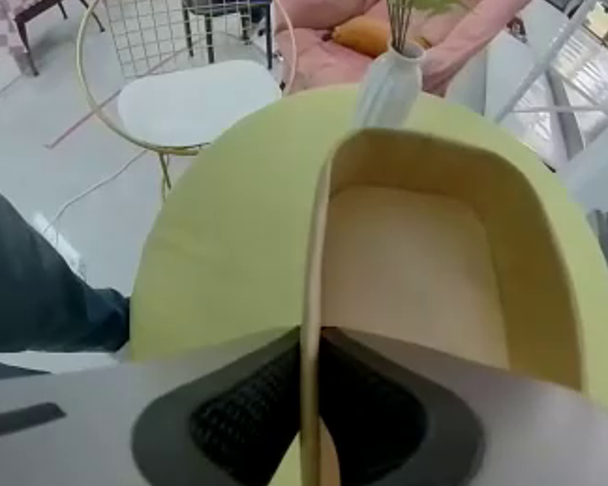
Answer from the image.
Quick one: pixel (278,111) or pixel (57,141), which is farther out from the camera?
pixel (57,141)
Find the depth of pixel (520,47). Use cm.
194.2
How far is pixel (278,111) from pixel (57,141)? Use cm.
134.8
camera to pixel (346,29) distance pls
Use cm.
85.9
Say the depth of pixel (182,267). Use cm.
24.2
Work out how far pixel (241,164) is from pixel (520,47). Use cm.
329.5
